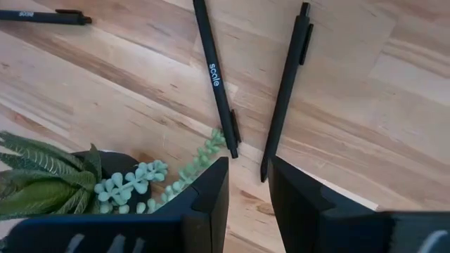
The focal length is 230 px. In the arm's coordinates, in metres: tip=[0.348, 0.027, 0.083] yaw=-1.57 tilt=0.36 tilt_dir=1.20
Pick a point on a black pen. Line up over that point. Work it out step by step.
Black pen: at (302, 31)
Spot straight below the gripper: (276, 126)
Offset right in the picture ≈ 0.015 m
Offset up in the picture ≈ 0.073 m
Picture right, in the arm's axes = (cos(yaw), sin(yaw)) = (cos(-1.57), sin(-1.57)) = (0.001, -1.000)
Picture up, in the arm's axes = (-sin(yaw), cos(yaw)) = (1.000, 0.001)
Move = offset right × picture right + offset up × picture up = 0.015 × (0.001, -1.000) + 0.073 × (1.000, 0.001) = (0.073, -0.015) m
New position = tip + move = (0.348, 0.027) + (0.073, -0.015) = (0.421, 0.012) m
Distance to move = √(0.073² + (-0.015)²) = 0.075 m
Already lined up (within 0.02 m)? 0.075 ≥ 0.02, so no
